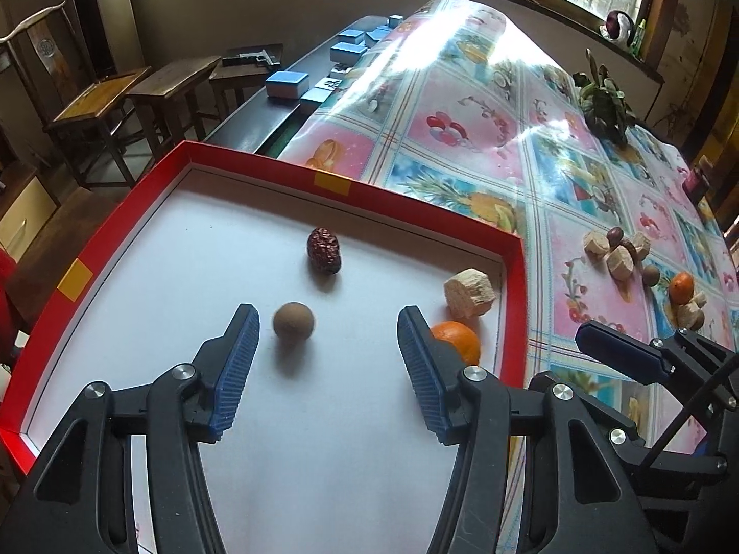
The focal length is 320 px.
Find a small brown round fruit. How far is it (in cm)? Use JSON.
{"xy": [292, 322], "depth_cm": 14.7}
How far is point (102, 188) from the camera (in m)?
1.256
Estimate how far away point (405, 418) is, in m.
0.137
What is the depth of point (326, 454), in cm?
12.5
